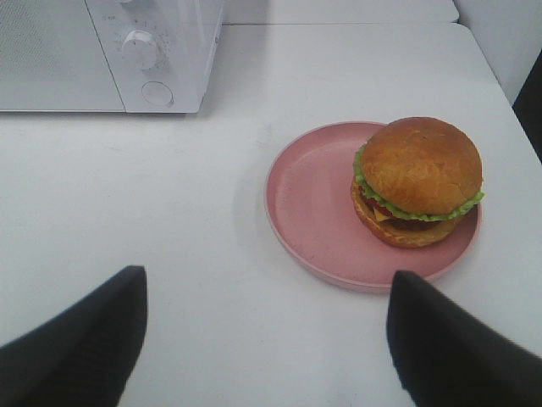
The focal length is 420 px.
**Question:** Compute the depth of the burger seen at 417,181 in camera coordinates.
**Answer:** About 34.1 cm

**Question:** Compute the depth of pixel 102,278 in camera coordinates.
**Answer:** About 39.7 cm

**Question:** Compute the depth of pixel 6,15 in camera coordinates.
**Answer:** About 43.5 cm

